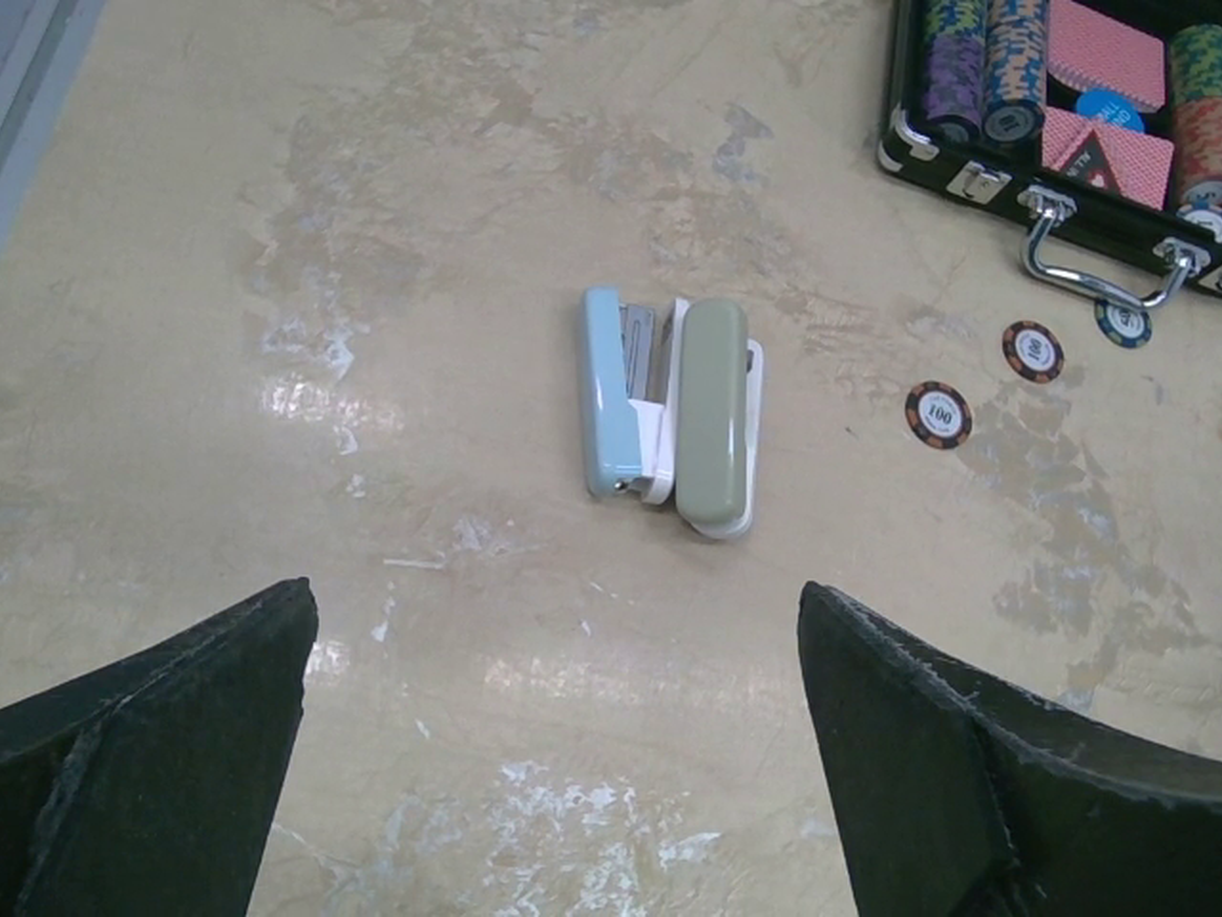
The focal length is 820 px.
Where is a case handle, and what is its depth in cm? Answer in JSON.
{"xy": [1051, 209], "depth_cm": 48.2}
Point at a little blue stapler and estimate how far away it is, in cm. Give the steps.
Pixel: (674, 371)
Opposite edges: (660, 503), (674, 305)
Size in pixels = sqrt((674 - 660)^2 + (503 - 305)^2) = 198 px
Real size ≈ 9.7 cm
Distance from the camera = focal length * real size / size in pixels = 820 * 9.7 / 198 = 40.2 cm
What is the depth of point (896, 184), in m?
0.50
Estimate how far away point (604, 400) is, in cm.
38.0
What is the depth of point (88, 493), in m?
0.34
